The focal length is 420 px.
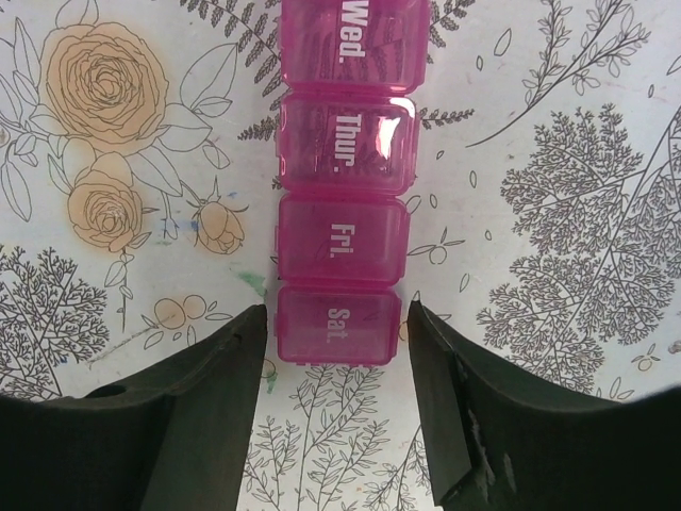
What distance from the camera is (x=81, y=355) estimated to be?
16.1 cm

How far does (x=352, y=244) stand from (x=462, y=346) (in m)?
0.046

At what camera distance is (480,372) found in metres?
0.086

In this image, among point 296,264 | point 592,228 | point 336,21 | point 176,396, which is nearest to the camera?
point 176,396

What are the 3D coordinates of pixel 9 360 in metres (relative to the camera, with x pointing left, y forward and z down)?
(0.129, 0.161, 0.039)

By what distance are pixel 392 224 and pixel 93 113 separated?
10.4 cm

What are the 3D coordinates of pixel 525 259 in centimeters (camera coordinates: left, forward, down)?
(-6.8, 15.4, 0.0)

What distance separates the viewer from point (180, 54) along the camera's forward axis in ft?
0.431

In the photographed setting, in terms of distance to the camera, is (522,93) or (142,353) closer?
(522,93)

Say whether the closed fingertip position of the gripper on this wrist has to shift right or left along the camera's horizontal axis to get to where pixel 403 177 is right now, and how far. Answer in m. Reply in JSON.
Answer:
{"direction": "right", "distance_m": 0.020}

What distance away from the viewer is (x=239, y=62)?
13.3 centimetres

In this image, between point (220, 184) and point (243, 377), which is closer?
point (243, 377)

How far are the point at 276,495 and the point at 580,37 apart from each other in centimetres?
21.1

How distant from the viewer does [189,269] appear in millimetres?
152

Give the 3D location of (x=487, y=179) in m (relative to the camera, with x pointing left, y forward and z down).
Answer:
(-0.051, 0.145, -0.028)

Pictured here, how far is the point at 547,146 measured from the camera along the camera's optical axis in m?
0.142

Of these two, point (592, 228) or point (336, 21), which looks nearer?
point (336, 21)

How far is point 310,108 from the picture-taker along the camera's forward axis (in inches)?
4.65

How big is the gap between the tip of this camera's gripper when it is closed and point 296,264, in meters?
0.029

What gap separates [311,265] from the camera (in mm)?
130

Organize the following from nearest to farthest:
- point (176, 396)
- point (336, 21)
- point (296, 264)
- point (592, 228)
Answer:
point (176, 396) < point (336, 21) < point (296, 264) < point (592, 228)

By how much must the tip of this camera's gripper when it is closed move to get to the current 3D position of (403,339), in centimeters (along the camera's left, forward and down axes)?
(-2.6, 1.3, 1.1)

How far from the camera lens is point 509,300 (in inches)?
6.25

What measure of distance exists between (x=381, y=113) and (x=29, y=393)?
17.2 centimetres

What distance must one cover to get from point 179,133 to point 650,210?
16.8 cm

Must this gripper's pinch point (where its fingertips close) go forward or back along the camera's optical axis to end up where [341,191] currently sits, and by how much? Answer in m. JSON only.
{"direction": "back", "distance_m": 0.024}

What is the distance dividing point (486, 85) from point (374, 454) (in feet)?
0.492
